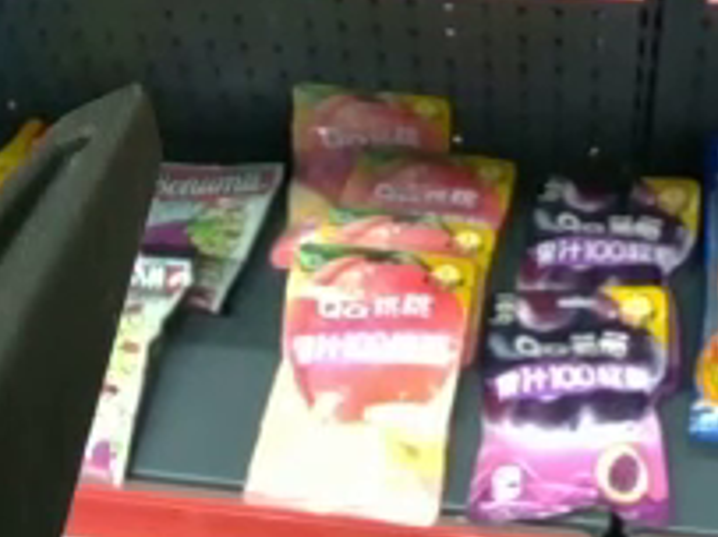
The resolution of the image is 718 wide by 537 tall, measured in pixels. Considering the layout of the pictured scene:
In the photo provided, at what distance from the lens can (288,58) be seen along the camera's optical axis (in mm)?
811

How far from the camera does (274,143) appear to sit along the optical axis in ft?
2.86

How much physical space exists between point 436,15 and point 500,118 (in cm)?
9.1

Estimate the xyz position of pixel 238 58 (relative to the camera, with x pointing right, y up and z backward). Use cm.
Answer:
(-8.1, 14.6, -82.3)

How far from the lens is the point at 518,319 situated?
708 millimetres

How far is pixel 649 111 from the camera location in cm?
76.6

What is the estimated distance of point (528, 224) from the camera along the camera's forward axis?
0.76m

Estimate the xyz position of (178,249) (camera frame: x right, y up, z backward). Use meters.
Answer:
(-0.112, 0.013, -0.772)

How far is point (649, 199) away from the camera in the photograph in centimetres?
75.3

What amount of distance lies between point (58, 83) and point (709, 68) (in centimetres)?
46.9

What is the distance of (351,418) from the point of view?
67.1 cm

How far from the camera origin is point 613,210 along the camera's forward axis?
753 millimetres

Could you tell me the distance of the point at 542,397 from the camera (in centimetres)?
66.5

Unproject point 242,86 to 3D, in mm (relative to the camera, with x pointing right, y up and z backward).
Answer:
(-80, 129, -842)

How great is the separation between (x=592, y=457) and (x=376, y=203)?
0.730ft

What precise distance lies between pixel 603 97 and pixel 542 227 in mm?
99

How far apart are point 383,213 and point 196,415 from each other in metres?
0.17

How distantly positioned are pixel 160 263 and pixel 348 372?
0.15 metres
